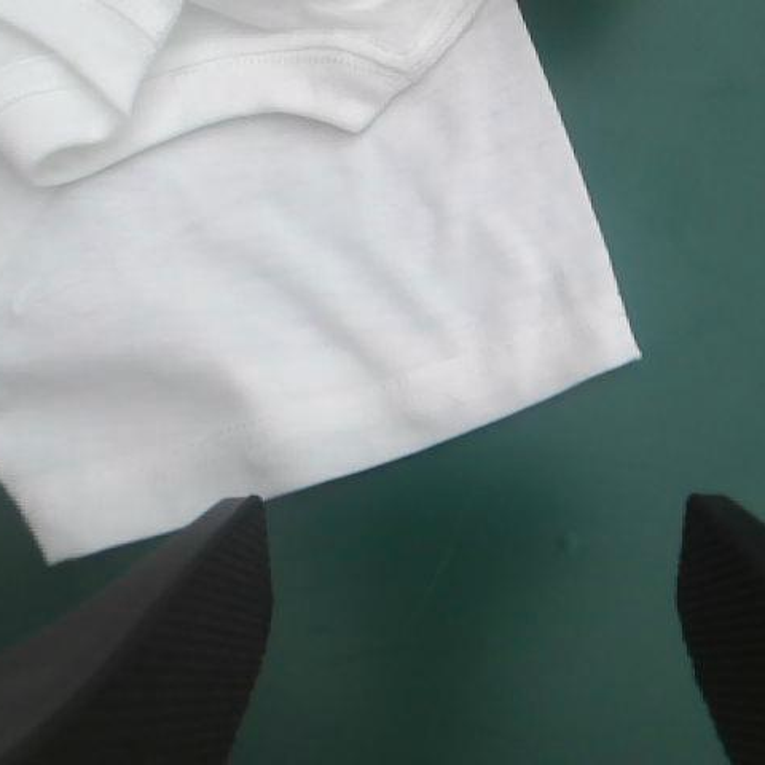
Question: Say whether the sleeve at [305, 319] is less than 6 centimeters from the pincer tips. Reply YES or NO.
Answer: NO

